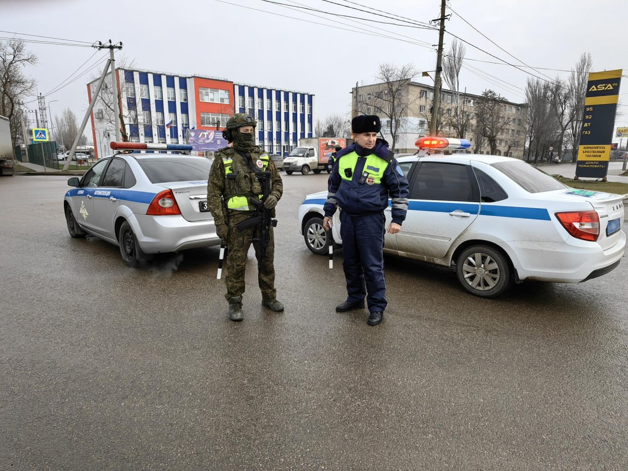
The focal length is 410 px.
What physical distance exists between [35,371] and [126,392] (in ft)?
2.73

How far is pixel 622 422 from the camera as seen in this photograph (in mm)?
2488

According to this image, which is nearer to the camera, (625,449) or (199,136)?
(625,449)

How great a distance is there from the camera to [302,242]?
288 inches

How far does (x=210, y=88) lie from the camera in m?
62.0

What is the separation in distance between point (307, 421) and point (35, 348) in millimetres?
2465

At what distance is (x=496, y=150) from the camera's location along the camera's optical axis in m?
67.1

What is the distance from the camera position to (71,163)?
4353 centimetres

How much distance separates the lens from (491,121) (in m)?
49.6

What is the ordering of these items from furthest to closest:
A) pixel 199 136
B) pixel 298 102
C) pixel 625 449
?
pixel 298 102, pixel 199 136, pixel 625 449

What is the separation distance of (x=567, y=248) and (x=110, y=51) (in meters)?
29.1

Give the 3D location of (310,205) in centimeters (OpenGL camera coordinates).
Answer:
(-6, 47, -636)

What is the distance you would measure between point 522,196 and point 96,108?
66.9m

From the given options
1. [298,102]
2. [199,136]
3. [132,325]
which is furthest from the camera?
[298,102]

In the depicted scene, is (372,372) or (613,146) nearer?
(372,372)

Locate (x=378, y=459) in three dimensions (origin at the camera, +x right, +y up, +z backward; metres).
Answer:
(0.35, -1.20, -2.18)

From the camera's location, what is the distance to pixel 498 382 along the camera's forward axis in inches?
115

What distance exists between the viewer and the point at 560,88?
6231 cm

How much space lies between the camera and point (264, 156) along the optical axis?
13.5 ft

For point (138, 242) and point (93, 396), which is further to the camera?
point (138, 242)

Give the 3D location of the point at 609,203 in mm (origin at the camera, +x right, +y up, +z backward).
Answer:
(3014, 323, -4152)

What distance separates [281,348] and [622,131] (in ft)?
132

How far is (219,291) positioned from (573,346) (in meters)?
3.61
